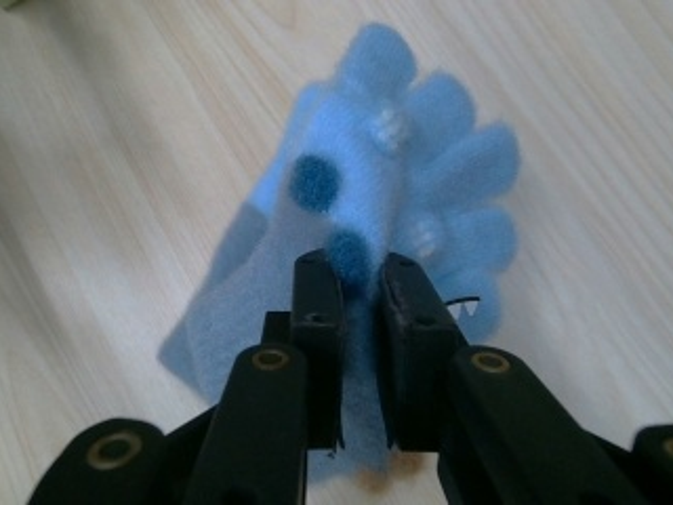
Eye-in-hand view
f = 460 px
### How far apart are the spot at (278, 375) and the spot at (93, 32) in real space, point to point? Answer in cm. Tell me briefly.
About 20.0cm apart.

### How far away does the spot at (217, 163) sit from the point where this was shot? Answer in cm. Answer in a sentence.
The camera is 18.3cm from the spot at (217, 163).

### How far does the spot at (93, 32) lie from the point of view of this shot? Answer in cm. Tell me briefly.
Estimated at 19.4cm.

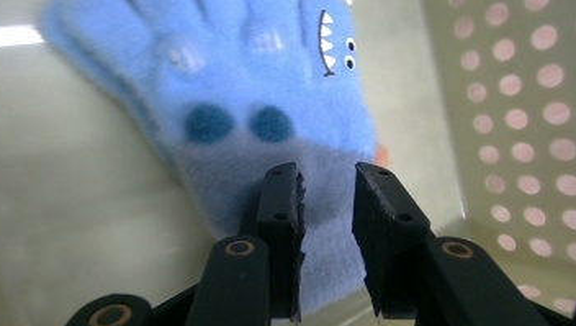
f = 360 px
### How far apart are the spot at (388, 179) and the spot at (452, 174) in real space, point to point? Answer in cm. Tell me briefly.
About 11.3cm apart.

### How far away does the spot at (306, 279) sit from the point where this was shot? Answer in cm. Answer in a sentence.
The camera is 10.6cm from the spot at (306, 279).

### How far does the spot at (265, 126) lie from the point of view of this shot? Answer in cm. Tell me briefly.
Estimated at 9.6cm.

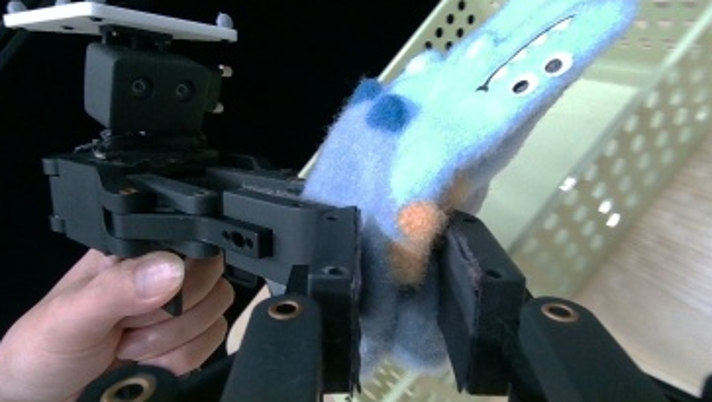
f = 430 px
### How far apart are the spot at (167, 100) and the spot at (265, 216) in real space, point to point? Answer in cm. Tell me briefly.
About 9.2cm apart.

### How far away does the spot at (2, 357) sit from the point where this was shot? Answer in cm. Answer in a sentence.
The camera is 17.5cm from the spot at (2, 357).

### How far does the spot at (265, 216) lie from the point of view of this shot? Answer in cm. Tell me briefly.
Estimated at 12.5cm.

